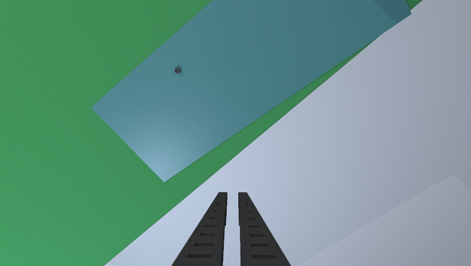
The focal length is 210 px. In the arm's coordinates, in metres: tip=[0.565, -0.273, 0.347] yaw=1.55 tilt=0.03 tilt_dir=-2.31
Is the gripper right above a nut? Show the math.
Nut: pixel (175, 71)
Spot straight below the gripper: (237, 100)
Offset right in the image ~ -0.114 m
Offset up in the image ~ 0.051 m
Image right, in the arm's axes = (cos(yaw), sin(yaw)) = (cos(1.55), sin(1.55)) = (0.021, 1.000)
Image up, in the arm's axes = (-sin(yaw), cos(yaw)) = (-1.000, 0.021)
Move = offset right * image right + offset up * image up = -0.114 * (0.021, 1.000) + 0.051 * (-1.000, 0.021) = (-0.053, -0.113) m
Target = tip + move = (0.565, -0.273) + (-0.053, -0.113) = (0.512, -0.386) m
Distance to move = sqrt((-0.053)**2 + (-0.113)**2) = 0.125 m
Lined up (within 0.02 m)? 0.125 >= 0.02, so no
